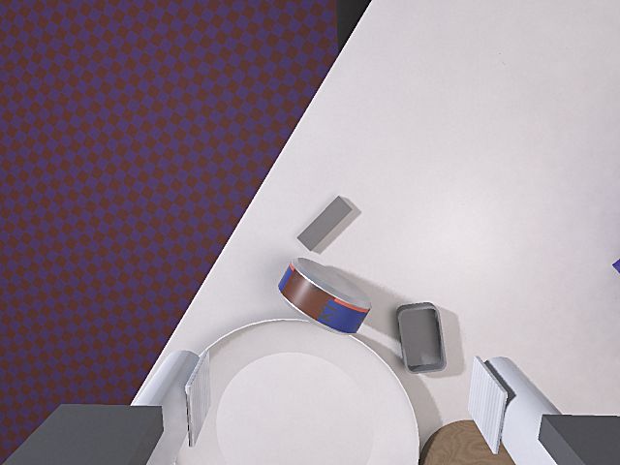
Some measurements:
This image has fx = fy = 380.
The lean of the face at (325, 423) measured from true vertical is 90 degrees.
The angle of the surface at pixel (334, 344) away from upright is 66 degrees.
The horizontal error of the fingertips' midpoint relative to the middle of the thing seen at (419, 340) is 111 mm.
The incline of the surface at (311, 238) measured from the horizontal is 0 degrees.
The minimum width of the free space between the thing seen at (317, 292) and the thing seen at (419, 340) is 37 mm.
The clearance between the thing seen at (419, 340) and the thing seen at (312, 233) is 105 mm.
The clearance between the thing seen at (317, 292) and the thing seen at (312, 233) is 10 mm.
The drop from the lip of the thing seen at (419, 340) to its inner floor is 14 mm.
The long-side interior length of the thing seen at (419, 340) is 62 mm.
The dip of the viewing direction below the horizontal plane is 83 degrees.
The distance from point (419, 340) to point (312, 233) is 156 mm.
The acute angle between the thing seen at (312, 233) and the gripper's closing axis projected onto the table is 46 degrees.
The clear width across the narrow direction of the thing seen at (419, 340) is 36 mm.
